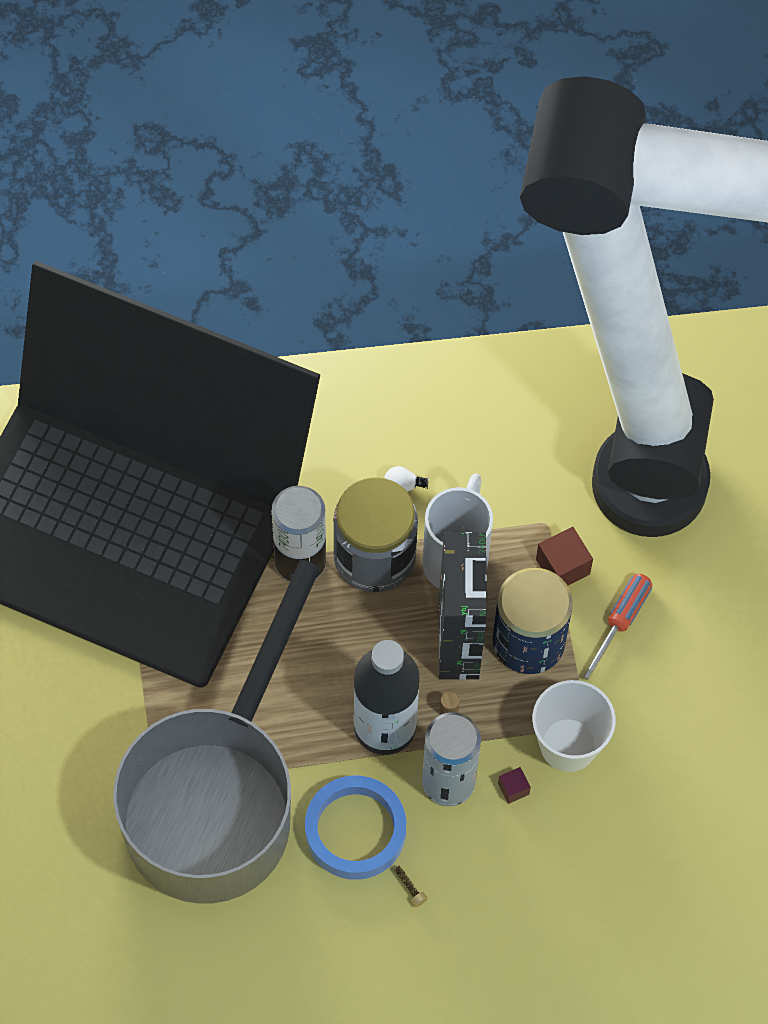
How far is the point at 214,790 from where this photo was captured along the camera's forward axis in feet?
9.145

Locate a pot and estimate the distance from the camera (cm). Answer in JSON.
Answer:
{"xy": [212, 785], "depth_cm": 278.9}

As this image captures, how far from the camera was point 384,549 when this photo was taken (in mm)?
2785

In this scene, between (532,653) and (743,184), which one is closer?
(743,184)

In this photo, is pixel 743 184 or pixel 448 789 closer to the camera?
pixel 743 184

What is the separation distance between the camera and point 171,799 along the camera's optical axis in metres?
2.783

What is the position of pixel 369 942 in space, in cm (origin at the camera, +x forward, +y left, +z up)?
(273.2, 1.4, -41.8)

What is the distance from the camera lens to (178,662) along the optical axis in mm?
2834

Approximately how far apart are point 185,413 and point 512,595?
1.279ft

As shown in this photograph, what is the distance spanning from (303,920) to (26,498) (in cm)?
53.0

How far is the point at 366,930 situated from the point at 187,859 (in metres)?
0.189

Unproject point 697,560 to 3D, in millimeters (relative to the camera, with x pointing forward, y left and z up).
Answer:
(2901, -323, -50)

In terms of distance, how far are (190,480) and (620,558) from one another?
0.452 meters

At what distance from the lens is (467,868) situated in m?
2.763

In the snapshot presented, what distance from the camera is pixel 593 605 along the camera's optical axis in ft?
9.445

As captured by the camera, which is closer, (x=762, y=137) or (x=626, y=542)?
(x=626, y=542)

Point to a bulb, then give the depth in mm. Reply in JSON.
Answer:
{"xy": [406, 478], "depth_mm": 2905}

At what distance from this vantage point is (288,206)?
3.819 metres

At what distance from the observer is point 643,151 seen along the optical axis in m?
2.363
